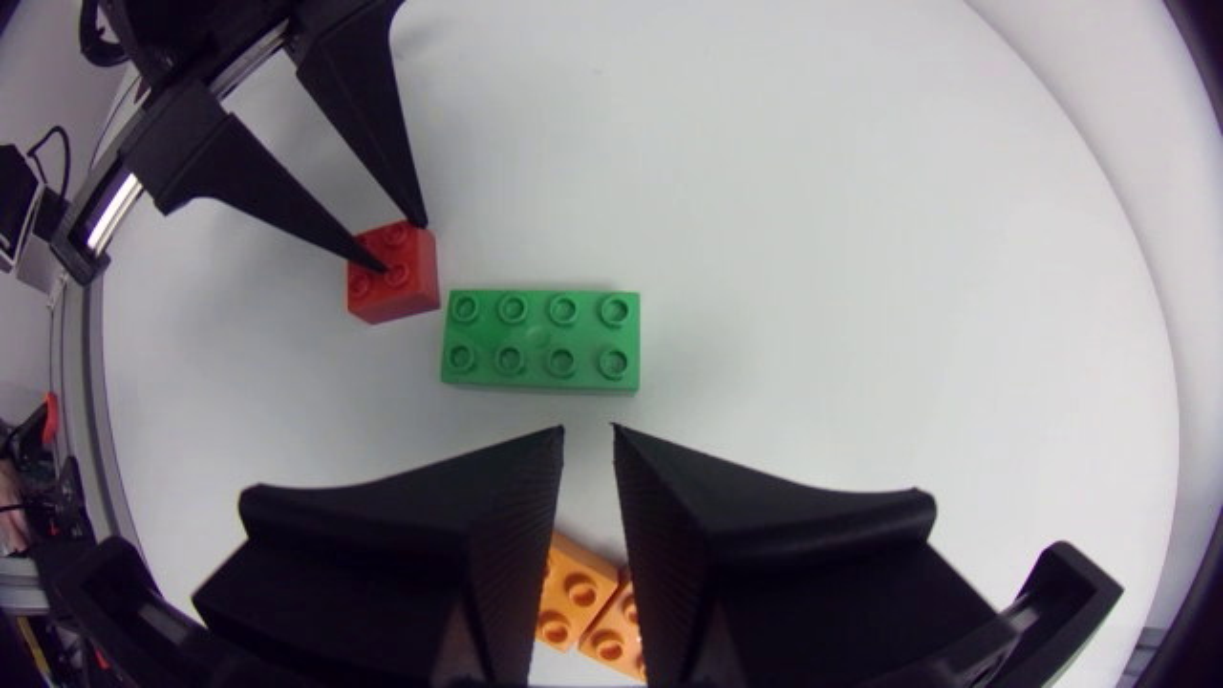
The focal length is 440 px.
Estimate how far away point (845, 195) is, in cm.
16.8
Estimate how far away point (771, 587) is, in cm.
4.7
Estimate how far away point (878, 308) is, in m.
0.154
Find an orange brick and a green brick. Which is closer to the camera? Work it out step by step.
Orange brick: pixel (581, 593), depth ≈ 11.5 cm
Green brick: pixel (541, 335), depth ≈ 13.5 cm
Depths: 11.5 < 13.5
Closer to the camera: orange brick
